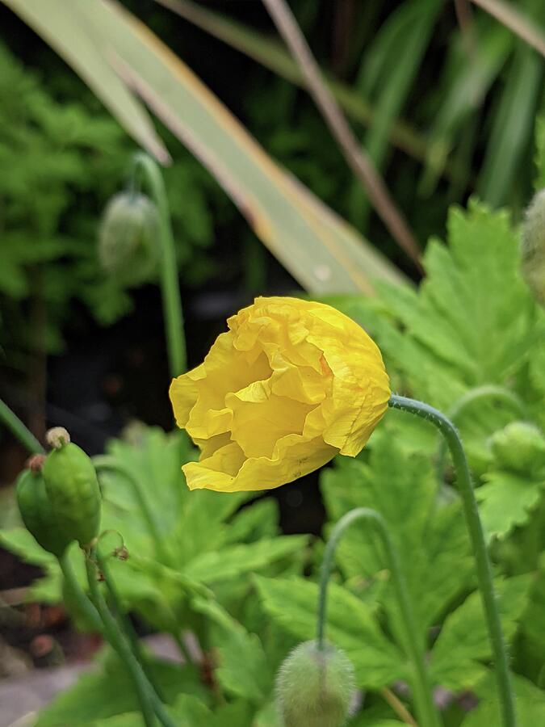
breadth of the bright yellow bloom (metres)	0.047
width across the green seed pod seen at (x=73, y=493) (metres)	0.011
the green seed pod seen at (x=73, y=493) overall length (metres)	0.021
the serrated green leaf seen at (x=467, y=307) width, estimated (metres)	0.061
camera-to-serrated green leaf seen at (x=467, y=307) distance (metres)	0.411
